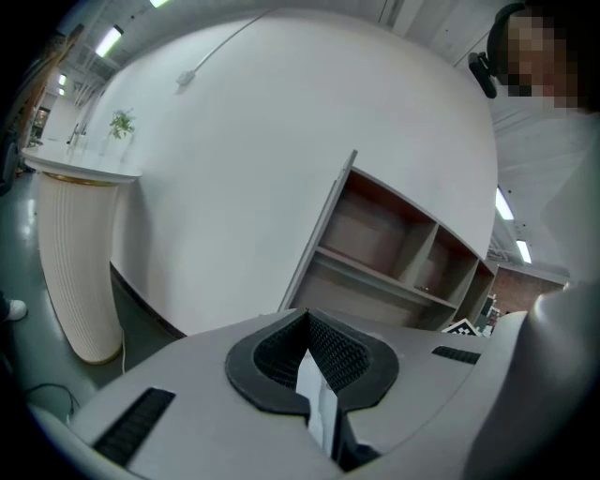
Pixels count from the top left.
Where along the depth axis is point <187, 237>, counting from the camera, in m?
Estimated at 0.464 m.
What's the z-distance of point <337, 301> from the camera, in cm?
47.4 cm or so.
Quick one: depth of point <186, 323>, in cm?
It's 49.7 cm away.
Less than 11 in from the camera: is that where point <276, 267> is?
No
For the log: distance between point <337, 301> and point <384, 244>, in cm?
Approximately 26.4 cm.
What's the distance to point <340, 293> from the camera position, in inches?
The camera is 18.6 in from point <340, 293>.
